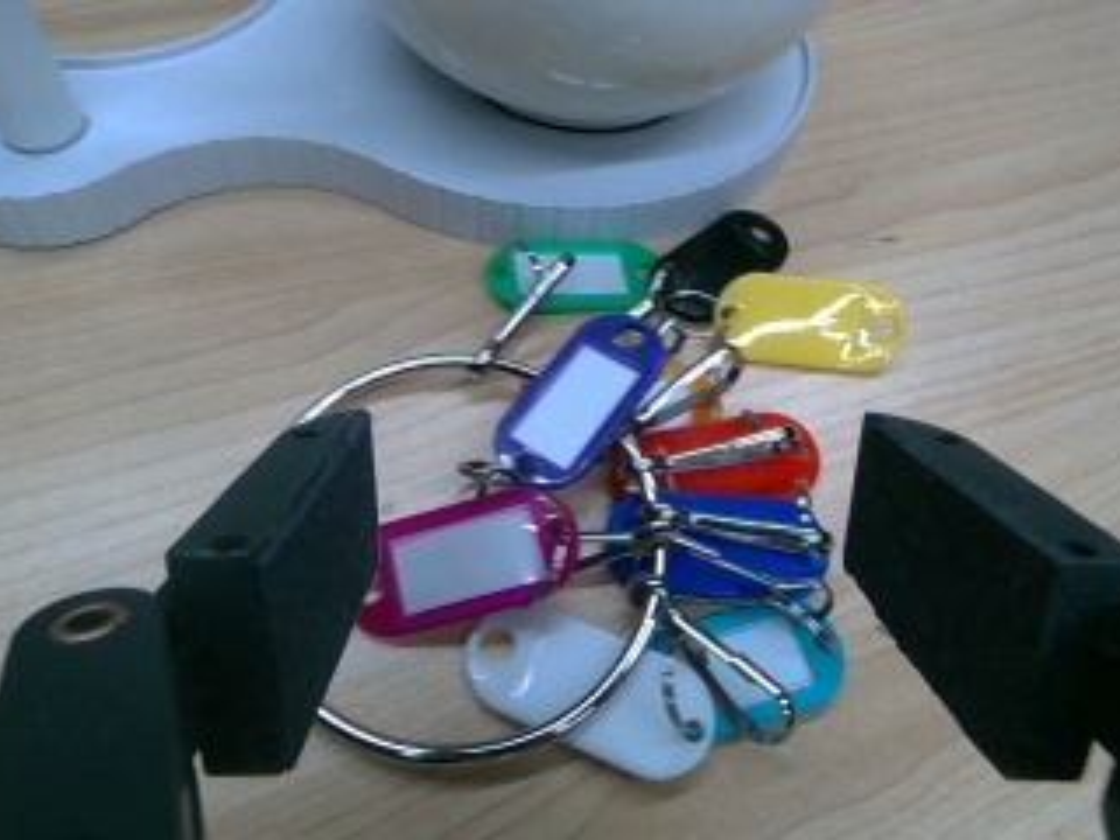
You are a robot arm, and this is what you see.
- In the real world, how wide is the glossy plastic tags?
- 0.8 inches
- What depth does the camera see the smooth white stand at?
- 8.0 inches
